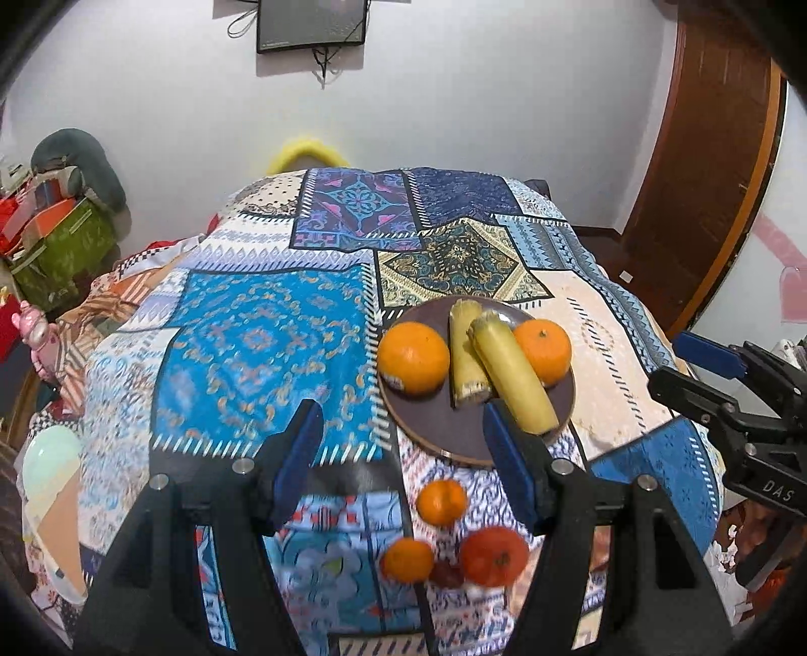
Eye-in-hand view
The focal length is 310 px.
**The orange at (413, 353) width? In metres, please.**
0.060

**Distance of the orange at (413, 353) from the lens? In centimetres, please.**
24.8

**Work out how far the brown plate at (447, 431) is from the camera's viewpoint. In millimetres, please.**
248

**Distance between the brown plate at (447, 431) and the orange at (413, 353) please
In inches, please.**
2.8

